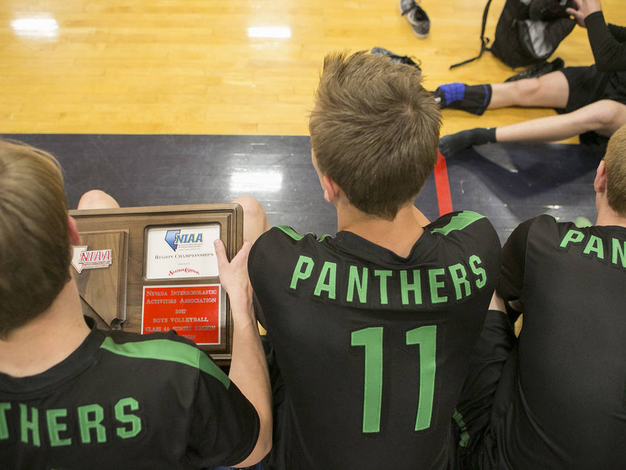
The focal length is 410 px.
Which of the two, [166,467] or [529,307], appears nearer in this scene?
[166,467]

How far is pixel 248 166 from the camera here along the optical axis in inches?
87.9

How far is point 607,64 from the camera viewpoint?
6.44 feet

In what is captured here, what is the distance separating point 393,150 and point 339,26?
2163 mm

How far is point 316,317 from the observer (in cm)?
89

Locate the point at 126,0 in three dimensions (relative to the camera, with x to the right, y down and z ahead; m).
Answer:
(-1.26, -1.58, 2.78)

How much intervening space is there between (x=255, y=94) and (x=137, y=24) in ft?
3.25

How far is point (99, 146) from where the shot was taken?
2.28 meters

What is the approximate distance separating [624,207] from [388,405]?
2.72 ft

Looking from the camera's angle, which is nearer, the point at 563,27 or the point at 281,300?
the point at 281,300

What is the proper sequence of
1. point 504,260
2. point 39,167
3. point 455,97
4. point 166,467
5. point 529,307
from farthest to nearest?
point 455,97 > point 504,260 > point 529,307 > point 166,467 > point 39,167

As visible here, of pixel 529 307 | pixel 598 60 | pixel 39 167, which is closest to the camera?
pixel 39 167

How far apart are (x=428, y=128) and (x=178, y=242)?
769 millimetres

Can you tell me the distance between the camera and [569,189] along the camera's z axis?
7.21 feet

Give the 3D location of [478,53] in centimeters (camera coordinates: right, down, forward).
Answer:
(106, -116, 264)

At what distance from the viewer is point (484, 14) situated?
2549 millimetres

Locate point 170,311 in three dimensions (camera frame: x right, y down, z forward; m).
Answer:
(-0.41, 0.22, 1.17)

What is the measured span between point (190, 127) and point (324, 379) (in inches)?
73.3

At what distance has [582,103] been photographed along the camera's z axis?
2286 mm

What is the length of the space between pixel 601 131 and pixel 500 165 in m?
0.51

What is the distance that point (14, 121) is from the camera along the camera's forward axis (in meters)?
2.36

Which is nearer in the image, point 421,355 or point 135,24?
point 421,355

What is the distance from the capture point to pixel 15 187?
0.63 meters
